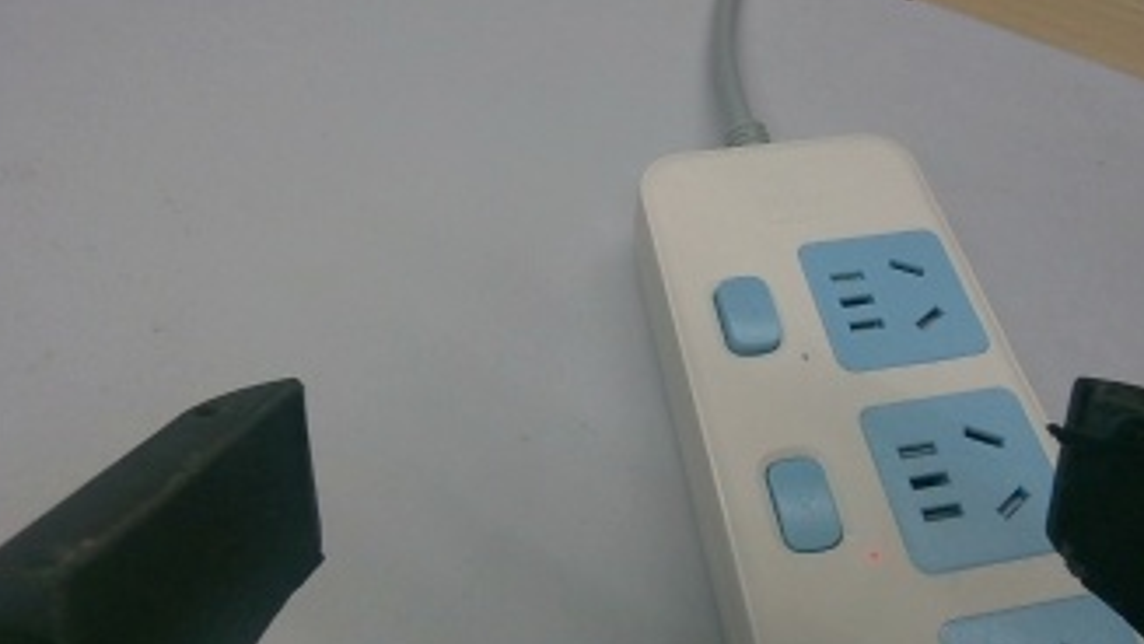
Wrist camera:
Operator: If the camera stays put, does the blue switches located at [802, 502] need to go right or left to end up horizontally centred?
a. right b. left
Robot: b. left
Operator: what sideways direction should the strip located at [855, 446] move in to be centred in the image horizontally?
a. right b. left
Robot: b. left
